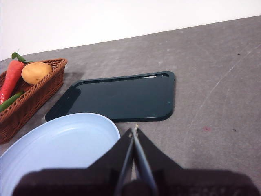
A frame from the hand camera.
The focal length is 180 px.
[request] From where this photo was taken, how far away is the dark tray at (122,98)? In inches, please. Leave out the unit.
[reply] 15.4
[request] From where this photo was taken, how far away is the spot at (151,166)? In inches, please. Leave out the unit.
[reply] 3.2
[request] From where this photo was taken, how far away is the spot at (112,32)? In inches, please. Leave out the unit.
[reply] 29.5
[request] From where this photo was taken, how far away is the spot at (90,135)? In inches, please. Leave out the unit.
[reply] 12.7
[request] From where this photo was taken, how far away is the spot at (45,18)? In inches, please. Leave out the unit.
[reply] 30.4
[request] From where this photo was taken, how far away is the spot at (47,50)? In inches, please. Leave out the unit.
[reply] 34.0
